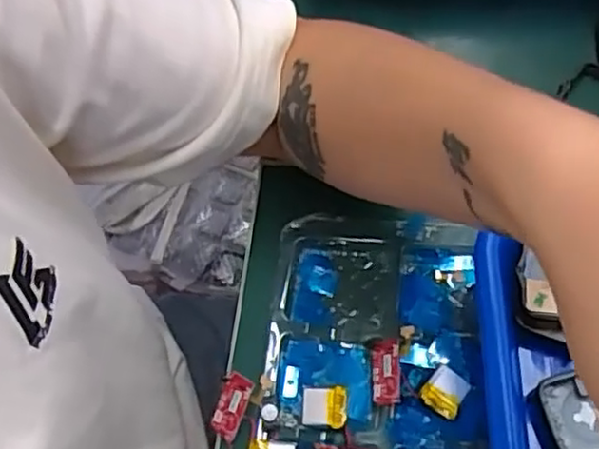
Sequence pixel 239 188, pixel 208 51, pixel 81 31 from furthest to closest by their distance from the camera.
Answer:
pixel 239 188
pixel 208 51
pixel 81 31

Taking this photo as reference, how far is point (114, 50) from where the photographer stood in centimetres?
25.7

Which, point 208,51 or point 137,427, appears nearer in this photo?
point 208,51

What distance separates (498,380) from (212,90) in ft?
0.581

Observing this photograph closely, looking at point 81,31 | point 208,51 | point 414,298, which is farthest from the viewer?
point 414,298

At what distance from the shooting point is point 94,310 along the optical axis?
0.930 ft

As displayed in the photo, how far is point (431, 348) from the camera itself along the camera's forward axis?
32.1cm

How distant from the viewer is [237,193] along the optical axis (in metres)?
0.978

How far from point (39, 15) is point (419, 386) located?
21.6 cm

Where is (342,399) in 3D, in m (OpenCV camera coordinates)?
(0.020, 0.080, 0.312)

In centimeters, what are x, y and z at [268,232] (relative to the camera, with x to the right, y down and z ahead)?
(-1.6, 0.4, 35.3)

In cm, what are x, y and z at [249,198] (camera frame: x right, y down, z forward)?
(-7.0, -3.7, 97.5)

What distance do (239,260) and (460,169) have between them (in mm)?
750

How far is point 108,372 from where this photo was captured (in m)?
0.301

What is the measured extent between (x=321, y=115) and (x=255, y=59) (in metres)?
0.039

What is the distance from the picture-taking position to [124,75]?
0.260 m

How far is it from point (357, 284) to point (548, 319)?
0.306 feet

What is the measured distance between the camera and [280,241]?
0.350m

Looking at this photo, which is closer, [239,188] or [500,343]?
[500,343]

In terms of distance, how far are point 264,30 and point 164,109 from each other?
59mm

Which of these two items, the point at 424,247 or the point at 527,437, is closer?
the point at 527,437

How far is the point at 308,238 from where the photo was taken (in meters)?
0.348

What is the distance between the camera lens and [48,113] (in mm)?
252
